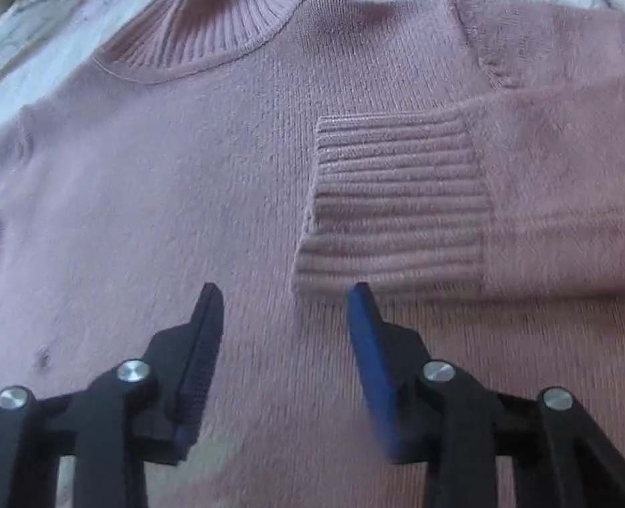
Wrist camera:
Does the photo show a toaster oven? No
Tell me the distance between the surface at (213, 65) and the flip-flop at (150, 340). Not found
Locate a pink knit sweater with one point. (150, 192)
